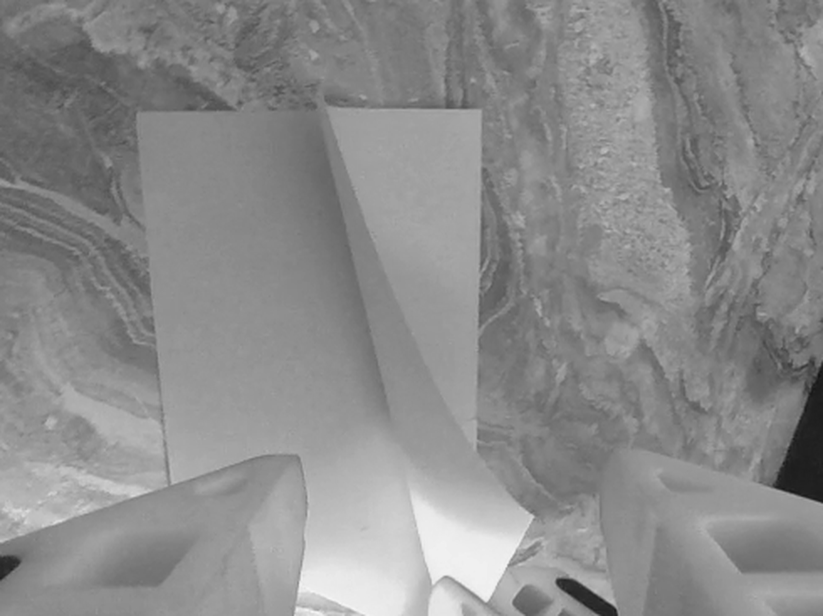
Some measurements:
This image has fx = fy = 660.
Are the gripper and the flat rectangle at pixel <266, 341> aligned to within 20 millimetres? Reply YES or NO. NO
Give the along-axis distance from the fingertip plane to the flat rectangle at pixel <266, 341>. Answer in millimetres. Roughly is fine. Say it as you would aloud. seventy-one millimetres
